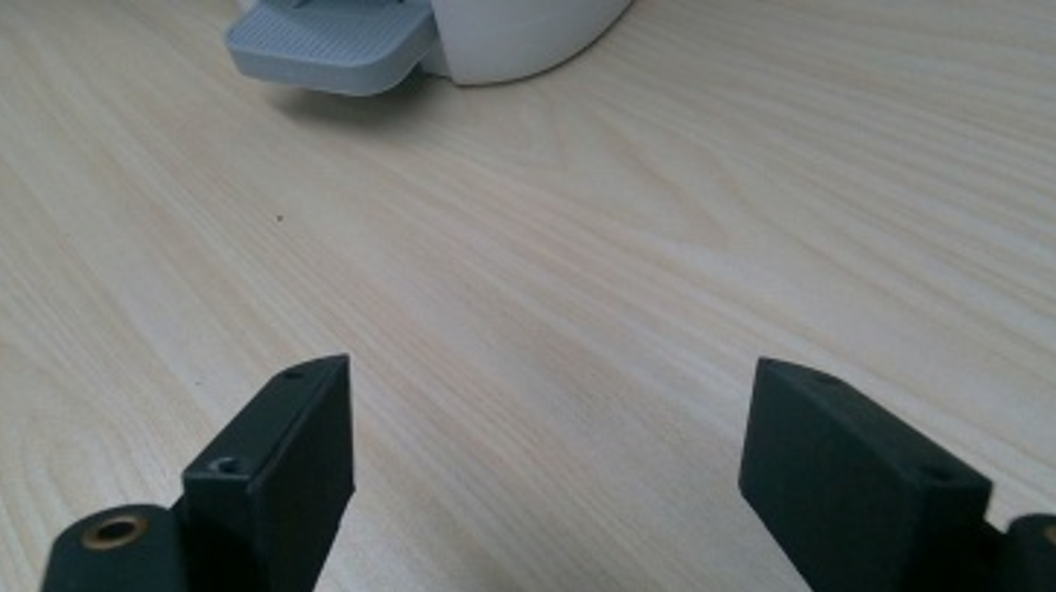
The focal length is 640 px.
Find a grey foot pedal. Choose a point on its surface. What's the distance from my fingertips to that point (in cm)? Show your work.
Where the fingertips would meet: at (536, 386), depth ≈ 11.2 cm
Grey foot pedal: at (342, 48), depth ≈ 19.6 cm
Forward = object depth - fingertip depth = 19.6 - 11.2 = 8.4 cm
Right of the fingertips ≈ -5.3 cm
Down from the fingertips ≈ -10.0 cm
Distance = √(forward² + right² + down²) = √(8.4² + (-5.3)² + (-10.0)²) = 14.1 cm
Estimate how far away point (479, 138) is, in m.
0.211
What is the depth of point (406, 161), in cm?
21.0
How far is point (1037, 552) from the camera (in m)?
0.061
